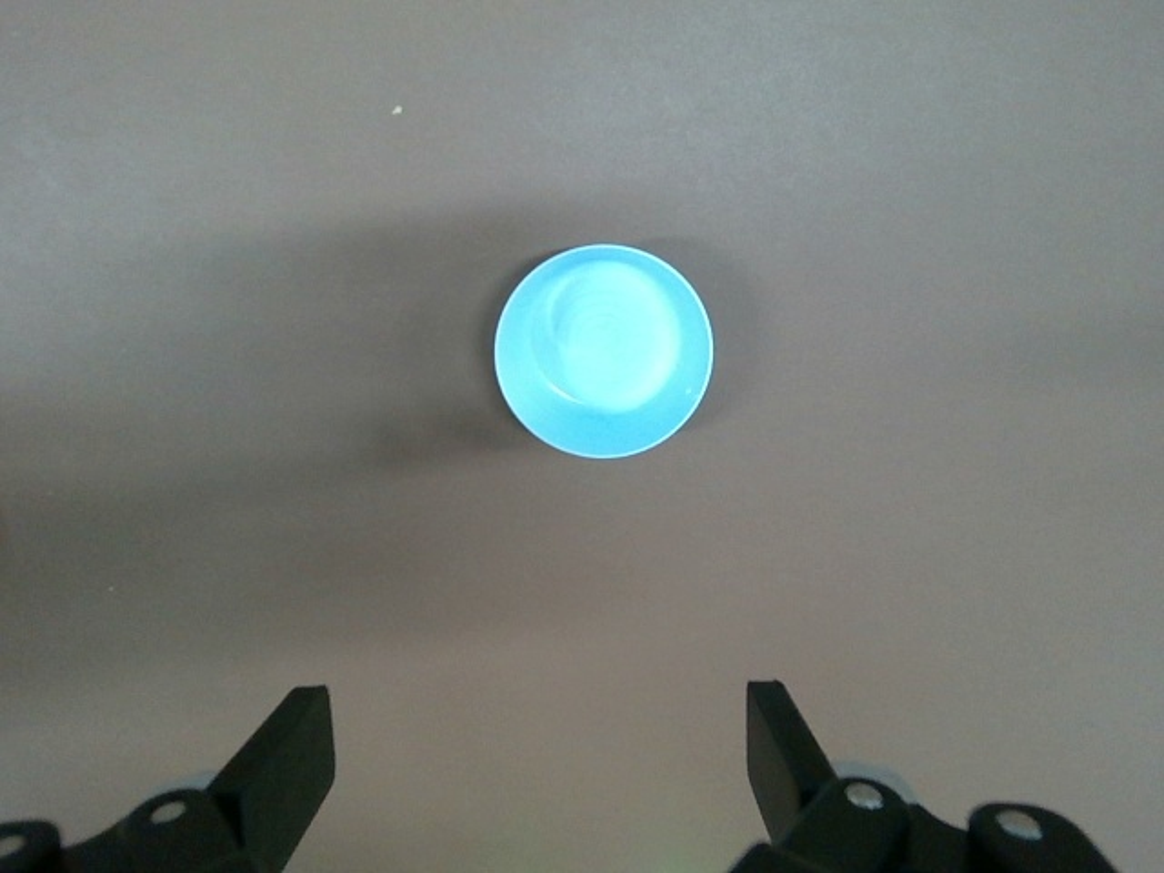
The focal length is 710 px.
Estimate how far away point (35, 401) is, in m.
0.452
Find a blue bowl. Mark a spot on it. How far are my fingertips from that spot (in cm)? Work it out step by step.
Where the fingertips would meet: at (540, 695), depth ≈ 16.4 cm
Blue bowl: at (604, 351), depth ≈ 42.8 cm
Forward = object depth - fingertip depth = 42.8 - 16.4 = 26.4 cm
Right of the fingertips ≈ 2.2 cm
Down from the fingertips ≈ -11.3 cm
Distance = √(forward² + right² + down²) = √(26.4² + 2.2² + (-11.3)²) = 28.8 cm
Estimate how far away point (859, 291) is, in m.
0.420
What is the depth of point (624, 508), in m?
0.473
